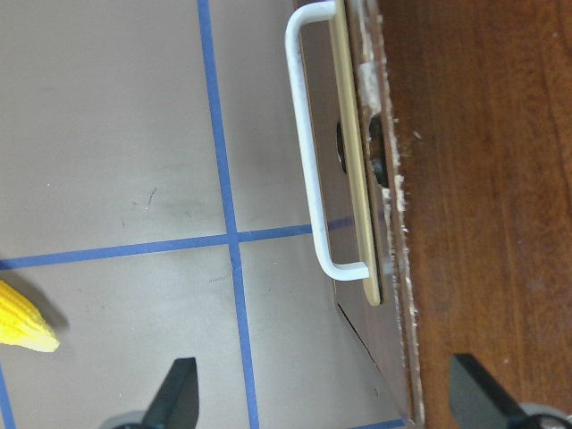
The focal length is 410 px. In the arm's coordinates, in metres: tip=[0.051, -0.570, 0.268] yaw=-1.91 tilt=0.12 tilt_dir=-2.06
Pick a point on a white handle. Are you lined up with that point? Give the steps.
White handle: pixel (340, 272)
Going straight down, the gripper lands at: (272, 240)
Offset right in the picture ≈ 0.032 m
Offset up in the picture ≈ 0.008 m (measured in the arm's xy plane; from this camera angle, the point appears below the landing spot)
Picture right, in the arm's axes = (cos(yaw), sin(yaw)) = (cos(-1.91), sin(-1.91)) = (-0.333, -0.943)
Picture up, in the arm's axes = (-sin(yaw), cos(yaw)) = (0.943, -0.333)
Move = offset right × picture right + offset up × picture up = 0.032 × (-0.333, -0.943) + 0.008 × (0.943, -0.333) = (-0.003, -0.033) m
New position = tip + move = (0.051, -0.570) + (-0.003, -0.033) = (0.048, -0.603) m
Distance to move = √((-0.003)² + (-0.033)²) = 0.033 m
Lined up (within 0.02 m)? 0.033 ≥ 0.02, so no
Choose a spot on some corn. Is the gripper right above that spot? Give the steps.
Corn: pixel (24, 328)
Going straight down, the gripper lands at: (272, 240)
Offset right in the picture ≈ -0.223 m
Offset up in the picture ≈ -0.063 m
Picture right, in the arm's axes = (cos(yaw), sin(yaw)) = (cos(-1.91), sin(-1.91)) = (-0.333, -0.943)
Picture up, in the arm's axes = (-sin(yaw), cos(yaw)) = (0.943, -0.333)
Move = offset right × picture right + offset up × picture up = -0.223 × (-0.333, -0.943) + (-0.063) × (0.943, -0.333) = (0.015, 0.231) m
New position = tip + move = (0.051, -0.570) + (0.015, 0.231) = (0.066, -0.339) m
Distance to move = √(0.015² + 0.231²) = 0.231 m
Lined up (within 0.02 m)? 0.231 ≥ 0.02, so no
